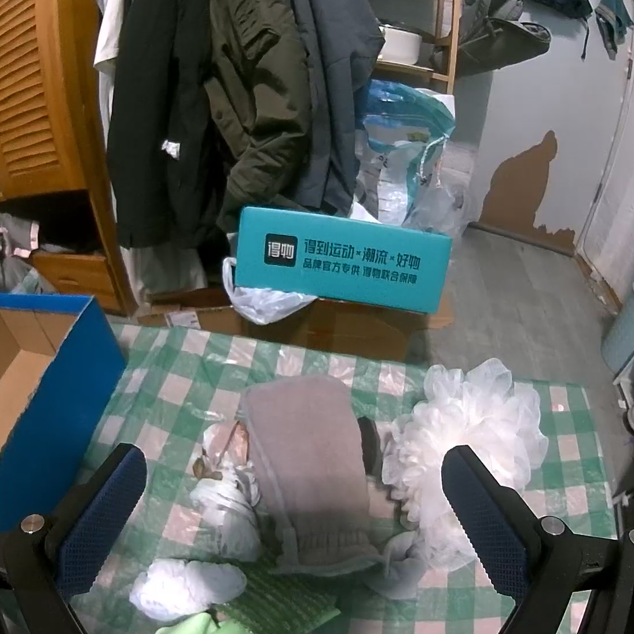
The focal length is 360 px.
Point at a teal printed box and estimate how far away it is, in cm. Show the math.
Position in the image: (339, 264)
Edge pixels: (334, 299), (346, 218)
Span in pixels = √((346 − 334)² + (299 − 218)²) = 82 px
Physical span ≈ 13.3 cm
Distance = focal length × physical span ÷ span in pixels = 360 × 13.3 ÷ 82 = 58.4 cm
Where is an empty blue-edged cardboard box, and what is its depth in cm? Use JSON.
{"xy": [21, 391], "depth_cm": 38.4}
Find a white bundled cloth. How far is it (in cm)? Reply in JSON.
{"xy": [189, 588], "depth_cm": 21.6}
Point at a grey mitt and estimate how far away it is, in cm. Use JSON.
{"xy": [310, 461], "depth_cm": 29.3}
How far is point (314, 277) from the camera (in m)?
0.568
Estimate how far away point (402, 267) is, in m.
0.542
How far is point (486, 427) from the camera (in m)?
0.237
